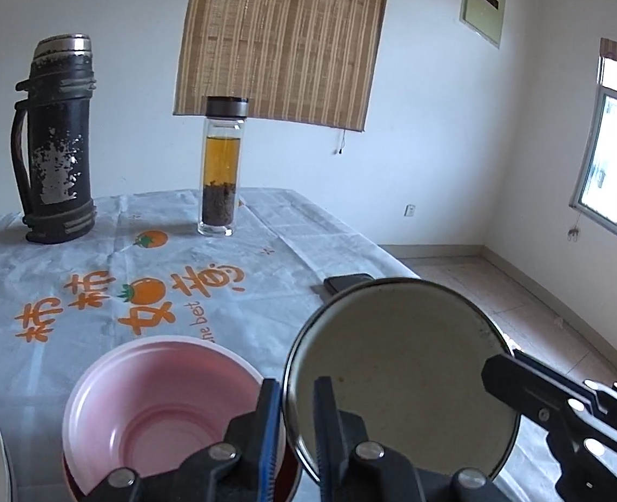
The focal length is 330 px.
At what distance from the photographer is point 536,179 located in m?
2.574

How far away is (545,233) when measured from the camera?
2525mm

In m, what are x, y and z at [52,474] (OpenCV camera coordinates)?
(-0.173, 0.140, 0.131)

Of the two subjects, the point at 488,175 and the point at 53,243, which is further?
the point at 488,175

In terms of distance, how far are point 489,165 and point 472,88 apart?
0.782 meters

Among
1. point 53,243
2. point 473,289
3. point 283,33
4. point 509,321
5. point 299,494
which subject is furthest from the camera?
point 473,289

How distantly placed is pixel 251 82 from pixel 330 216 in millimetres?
1379

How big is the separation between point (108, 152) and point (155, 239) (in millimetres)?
1397

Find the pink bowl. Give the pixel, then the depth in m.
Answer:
(156, 410), 0.178 m

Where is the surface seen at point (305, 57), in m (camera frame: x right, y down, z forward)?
(-0.010, -1.154, 1.724)

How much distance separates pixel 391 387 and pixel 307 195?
202.3cm

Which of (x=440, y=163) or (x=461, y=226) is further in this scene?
(x=461, y=226)

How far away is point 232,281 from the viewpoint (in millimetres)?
392

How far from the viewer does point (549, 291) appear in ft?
8.138

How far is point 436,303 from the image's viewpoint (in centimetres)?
14.6

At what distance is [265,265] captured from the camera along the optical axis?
44.5cm

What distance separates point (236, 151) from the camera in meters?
0.481

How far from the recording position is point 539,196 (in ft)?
8.411
